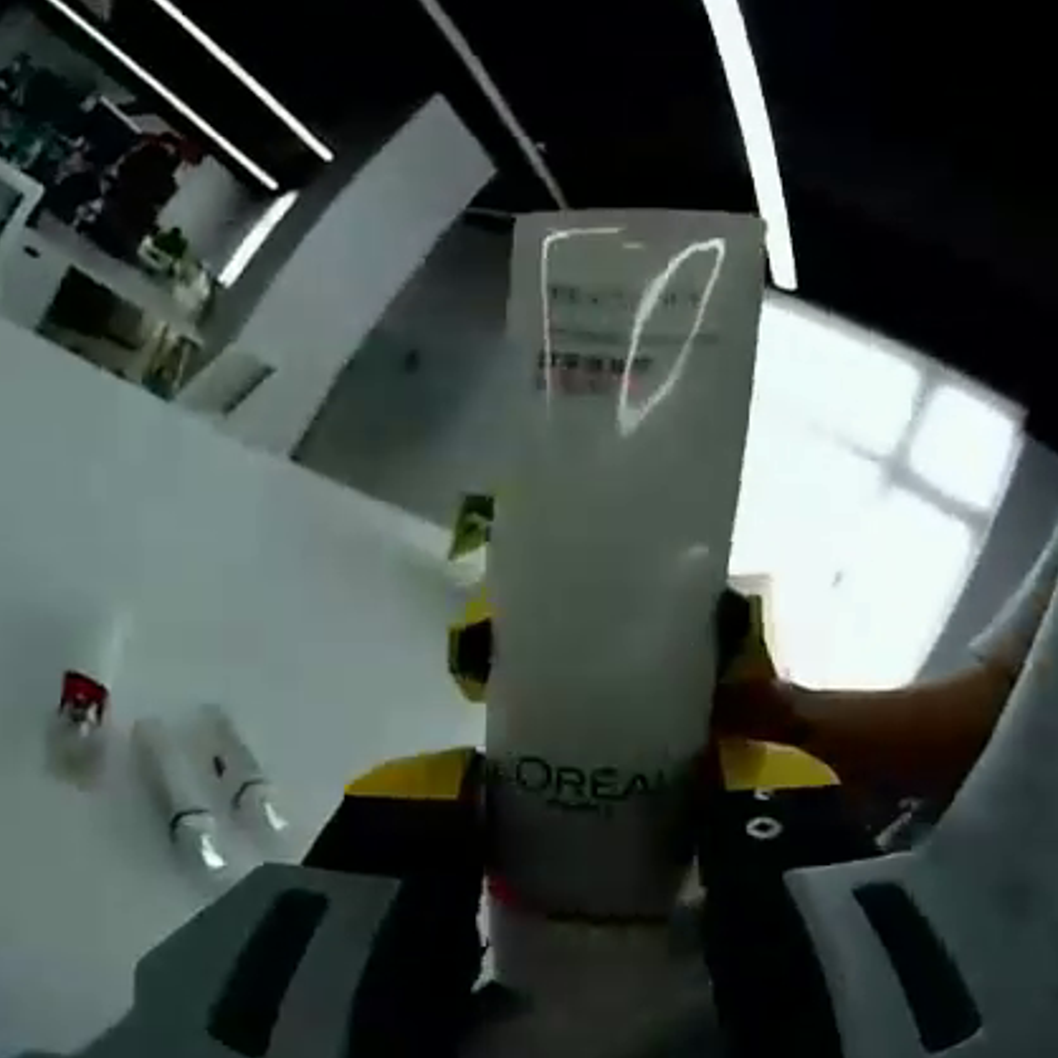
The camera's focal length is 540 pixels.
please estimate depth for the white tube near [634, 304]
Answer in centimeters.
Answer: around 8.8 cm
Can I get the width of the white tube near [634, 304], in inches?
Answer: around 1.6 in
